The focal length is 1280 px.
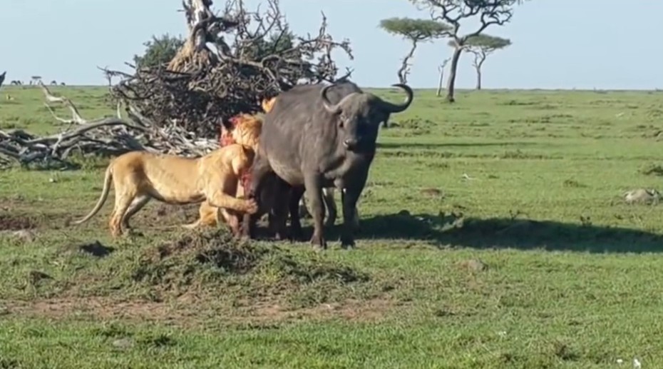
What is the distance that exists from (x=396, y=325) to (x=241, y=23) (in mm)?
9045

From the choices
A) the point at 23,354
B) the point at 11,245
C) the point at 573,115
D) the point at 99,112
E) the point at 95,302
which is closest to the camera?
the point at 23,354

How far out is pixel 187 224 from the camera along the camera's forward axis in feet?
46.5

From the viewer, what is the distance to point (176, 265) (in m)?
9.61

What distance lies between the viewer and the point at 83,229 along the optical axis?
45.0ft

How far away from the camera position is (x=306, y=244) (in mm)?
12992

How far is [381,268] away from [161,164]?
333 centimetres

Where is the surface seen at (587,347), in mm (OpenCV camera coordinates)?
(1516, 961, 7578)

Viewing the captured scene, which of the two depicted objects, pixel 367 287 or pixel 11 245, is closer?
pixel 367 287

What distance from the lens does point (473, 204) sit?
16.4m

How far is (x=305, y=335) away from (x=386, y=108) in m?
4.86

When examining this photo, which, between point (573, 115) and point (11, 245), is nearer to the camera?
point (11, 245)

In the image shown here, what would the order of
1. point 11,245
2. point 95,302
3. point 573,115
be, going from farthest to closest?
point 573,115, point 11,245, point 95,302

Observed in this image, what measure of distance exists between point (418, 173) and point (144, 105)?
5197 mm

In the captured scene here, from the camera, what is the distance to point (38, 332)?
7785 mm

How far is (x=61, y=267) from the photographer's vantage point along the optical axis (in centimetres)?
1003

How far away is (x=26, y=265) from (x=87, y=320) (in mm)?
2016

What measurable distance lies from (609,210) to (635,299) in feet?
21.5

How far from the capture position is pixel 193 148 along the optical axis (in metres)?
16.7

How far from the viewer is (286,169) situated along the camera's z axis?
13453 millimetres

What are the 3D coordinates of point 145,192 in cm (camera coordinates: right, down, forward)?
(-192, 8, 1319)

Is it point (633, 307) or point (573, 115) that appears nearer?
point (633, 307)

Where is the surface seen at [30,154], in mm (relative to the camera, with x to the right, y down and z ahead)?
(-4594, -457, 19547)
